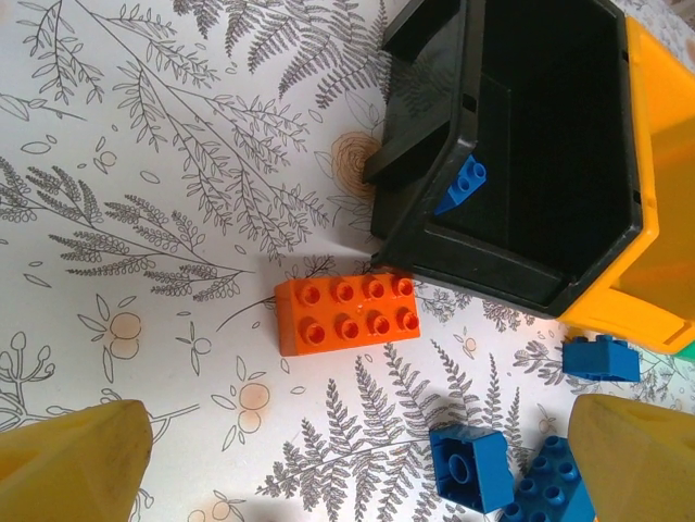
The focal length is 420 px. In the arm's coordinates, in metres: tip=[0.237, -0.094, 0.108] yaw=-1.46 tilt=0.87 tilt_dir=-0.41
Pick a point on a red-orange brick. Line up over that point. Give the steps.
Red-orange brick: pixel (348, 313)
Spot straight below the gripper: (241, 400)
Offset right in the picture ≈ 0.039 m
Offset up in the picture ≈ 0.036 m
Picture right, in the arm's axes = (cos(yaw), sin(yaw)) = (cos(-1.46), sin(-1.46)) = (0.111, -0.994)
Picture up, in the arm's axes = (-sin(yaw), cos(yaw)) = (0.994, 0.111)
Move = offset right × picture right + offset up × picture up = 0.039 × (0.111, -0.994) + 0.036 × (0.994, 0.111) = (0.040, -0.035) m
Target = tip + move = (0.237, -0.094) + (0.040, -0.035) = (0.277, -0.129) m
Distance to move = √(0.040² + (-0.035)²) = 0.053 m
Lined up before moving (within 0.02 m)? 0.053 ≥ 0.02, so no
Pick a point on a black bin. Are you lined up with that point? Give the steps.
Black bin: pixel (521, 143)
Spot straight below the gripper: (241, 400)
Offset right in the picture ≈ 0.176 m
Offset up in the picture ≈ 0.160 m
Picture right, in the arm's axes = (cos(yaw), sin(yaw)) = (cos(-1.46), sin(-1.46)) = (0.111, -0.994)
Picture up, in the arm's axes = (-sin(yaw), cos(yaw)) = (0.994, 0.111)
Move = offset right × picture right + offset up × picture up = 0.176 × (0.111, -0.994) + 0.160 × (0.994, 0.111) = (0.179, -0.157) m
Target = tip + move = (0.237, -0.094) + (0.179, -0.157) = (0.416, -0.251) m
Distance to move = √(0.179² + (-0.157)²) = 0.238 m
Lined up (within 0.02 m)? 0.238 ≥ 0.02, so no
